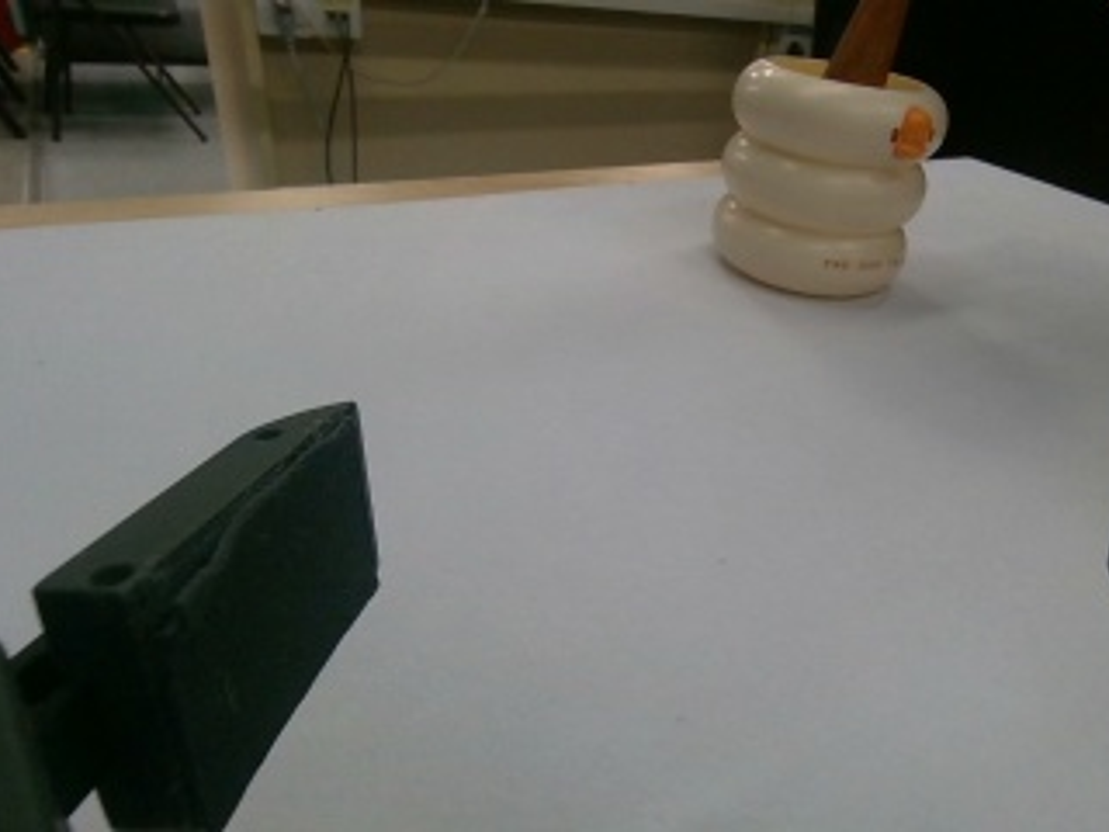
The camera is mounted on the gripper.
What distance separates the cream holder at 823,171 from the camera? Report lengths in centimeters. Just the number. 34.2
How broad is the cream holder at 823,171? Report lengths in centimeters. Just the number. 9.4
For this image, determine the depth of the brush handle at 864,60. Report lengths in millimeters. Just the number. 347
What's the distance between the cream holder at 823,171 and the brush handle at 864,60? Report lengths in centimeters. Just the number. 5.8
